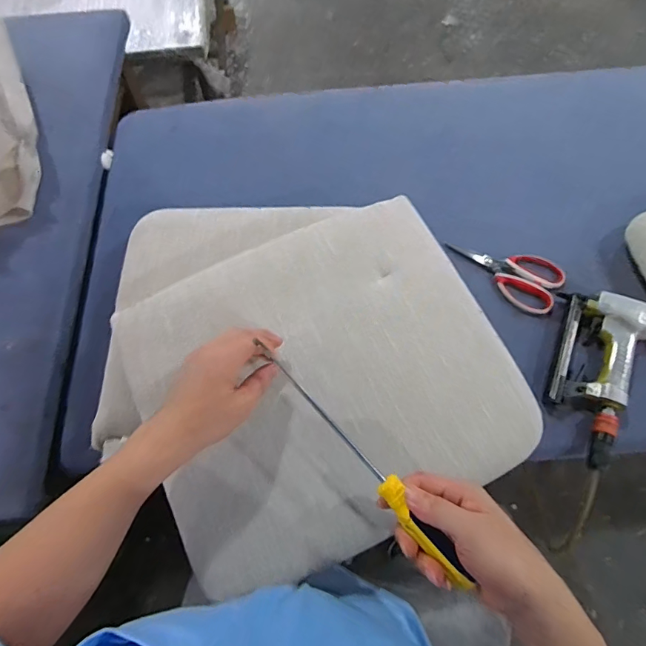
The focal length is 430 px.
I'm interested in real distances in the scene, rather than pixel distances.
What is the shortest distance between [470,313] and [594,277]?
296 mm

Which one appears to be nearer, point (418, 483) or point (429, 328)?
point (418, 483)

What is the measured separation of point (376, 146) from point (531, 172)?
1.030ft

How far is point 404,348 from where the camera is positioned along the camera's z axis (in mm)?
526

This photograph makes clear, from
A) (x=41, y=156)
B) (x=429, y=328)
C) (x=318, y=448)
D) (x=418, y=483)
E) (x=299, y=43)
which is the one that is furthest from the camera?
(x=299, y=43)

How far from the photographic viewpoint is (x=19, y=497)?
21.02 inches

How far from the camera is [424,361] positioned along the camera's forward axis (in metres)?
0.520

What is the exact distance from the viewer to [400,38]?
208.6 cm

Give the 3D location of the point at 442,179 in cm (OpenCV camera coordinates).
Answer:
(24.6, -29.5, 87.7)

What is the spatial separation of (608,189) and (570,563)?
911 millimetres

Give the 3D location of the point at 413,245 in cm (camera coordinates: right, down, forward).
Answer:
(12.3, -10.6, 58.3)

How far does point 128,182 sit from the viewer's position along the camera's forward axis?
0.813 meters

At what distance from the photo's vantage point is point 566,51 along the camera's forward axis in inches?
79.10

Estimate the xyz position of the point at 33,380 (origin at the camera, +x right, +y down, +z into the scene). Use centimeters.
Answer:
(-40.3, 8.0, 59.4)

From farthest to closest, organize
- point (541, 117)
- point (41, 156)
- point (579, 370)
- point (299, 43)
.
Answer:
point (299, 43), point (541, 117), point (41, 156), point (579, 370)

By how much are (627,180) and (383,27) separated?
1.897 m

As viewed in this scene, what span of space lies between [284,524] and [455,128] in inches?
32.15

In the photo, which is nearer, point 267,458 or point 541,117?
point 267,458

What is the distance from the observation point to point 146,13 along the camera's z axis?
117.8cm

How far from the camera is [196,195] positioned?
0.865m

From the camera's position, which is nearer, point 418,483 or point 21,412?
point 418,483

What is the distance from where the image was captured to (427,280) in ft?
1.841

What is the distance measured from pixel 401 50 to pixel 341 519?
2221mm
